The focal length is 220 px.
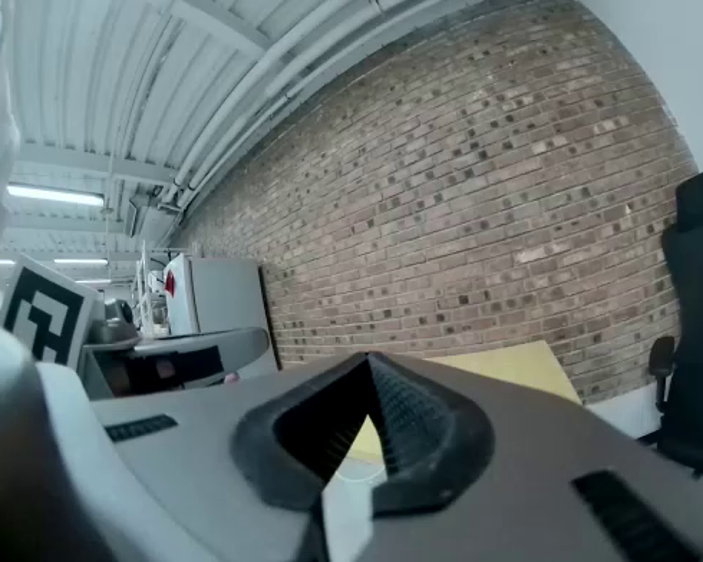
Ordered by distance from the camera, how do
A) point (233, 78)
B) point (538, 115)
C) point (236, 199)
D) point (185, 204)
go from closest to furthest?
point (538, 115), point (233, 78), point (236, 199), point (185, 204)

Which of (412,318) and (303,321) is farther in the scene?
(303,321)

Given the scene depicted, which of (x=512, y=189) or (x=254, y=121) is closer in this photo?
(x=512, y=189)

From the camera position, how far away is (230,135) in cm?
142.4

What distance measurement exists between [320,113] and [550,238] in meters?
1.536

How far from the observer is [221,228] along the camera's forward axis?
6.850ft

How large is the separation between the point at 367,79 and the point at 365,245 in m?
1.062

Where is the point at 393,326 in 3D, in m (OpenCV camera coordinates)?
(0.213, 0.233, 1.088)

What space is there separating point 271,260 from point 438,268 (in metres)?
1.203

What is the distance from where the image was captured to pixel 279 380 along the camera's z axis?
0.084 metres

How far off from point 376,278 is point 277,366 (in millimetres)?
1155

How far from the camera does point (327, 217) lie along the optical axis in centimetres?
125.3

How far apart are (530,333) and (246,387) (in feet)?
3.407

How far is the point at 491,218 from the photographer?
77.3 cm

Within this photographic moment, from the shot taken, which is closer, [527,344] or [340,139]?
[527,344]

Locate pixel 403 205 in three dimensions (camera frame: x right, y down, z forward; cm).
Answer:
(25.5, -36.4, 98.2)

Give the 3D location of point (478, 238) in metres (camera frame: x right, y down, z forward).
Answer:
(0.541, -0.168, 0.816)

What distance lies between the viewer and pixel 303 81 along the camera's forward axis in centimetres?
107.6

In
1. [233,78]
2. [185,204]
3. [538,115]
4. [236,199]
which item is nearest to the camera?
[538,115]

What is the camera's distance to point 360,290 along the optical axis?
3.851 ft

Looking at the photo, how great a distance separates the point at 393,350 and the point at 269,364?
96.9cm

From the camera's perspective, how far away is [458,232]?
86.0cm

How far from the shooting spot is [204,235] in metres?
2.396
